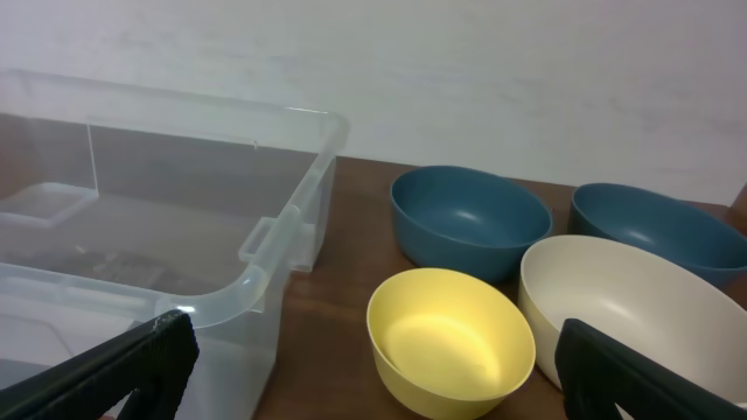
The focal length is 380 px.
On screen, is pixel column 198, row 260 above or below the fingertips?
above
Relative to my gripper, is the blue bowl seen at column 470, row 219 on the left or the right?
right
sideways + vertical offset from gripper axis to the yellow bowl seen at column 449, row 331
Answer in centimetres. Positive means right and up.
6.5, -15.3
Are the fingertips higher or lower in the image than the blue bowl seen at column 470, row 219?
lower
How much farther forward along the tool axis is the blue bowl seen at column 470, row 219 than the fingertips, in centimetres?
35.6
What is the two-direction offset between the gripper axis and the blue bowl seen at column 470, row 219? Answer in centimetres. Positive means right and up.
12.4, -13.9
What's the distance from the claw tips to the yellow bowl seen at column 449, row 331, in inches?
9.4
